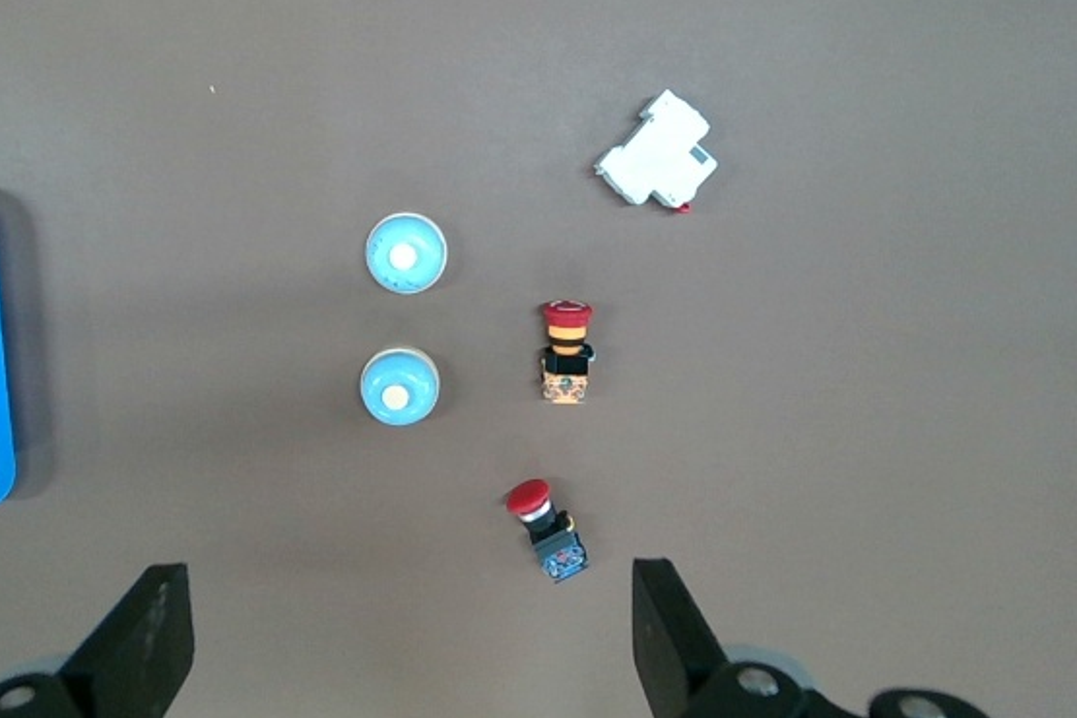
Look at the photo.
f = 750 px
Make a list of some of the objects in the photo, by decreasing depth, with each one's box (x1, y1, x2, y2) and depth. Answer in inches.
- toy figurine: [506, 479, 588, 582], 23.8 in
- toy figurine: [541, 301, 596, 404], 23.0 in
- blue round cup: [361, 347, 441, 427], 22.9 in
- blue round cup: [367, 213, 448, 295], 22.1 in

